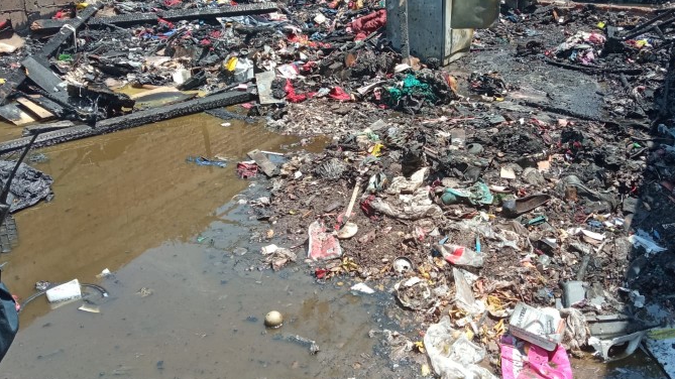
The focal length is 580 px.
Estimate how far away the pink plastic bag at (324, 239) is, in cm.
395.1
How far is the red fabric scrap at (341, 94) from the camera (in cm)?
694.7
